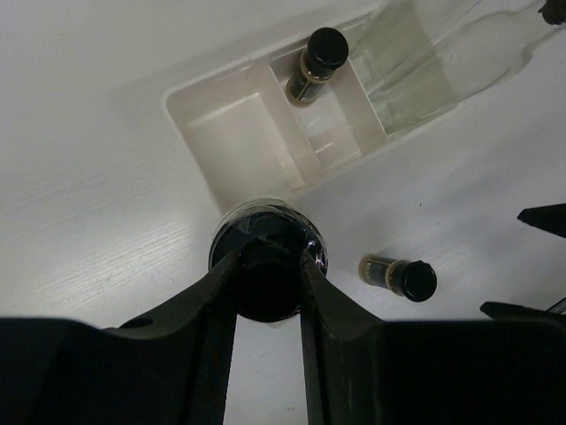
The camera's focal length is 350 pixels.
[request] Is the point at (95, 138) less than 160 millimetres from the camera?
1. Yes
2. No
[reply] 2
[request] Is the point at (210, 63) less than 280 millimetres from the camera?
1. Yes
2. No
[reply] 2
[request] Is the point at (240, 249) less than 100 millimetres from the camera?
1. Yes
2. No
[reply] 2
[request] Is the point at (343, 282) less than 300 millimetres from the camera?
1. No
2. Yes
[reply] 1
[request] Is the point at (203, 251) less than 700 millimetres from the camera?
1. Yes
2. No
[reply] 1
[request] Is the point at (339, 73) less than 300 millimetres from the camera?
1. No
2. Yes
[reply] 1
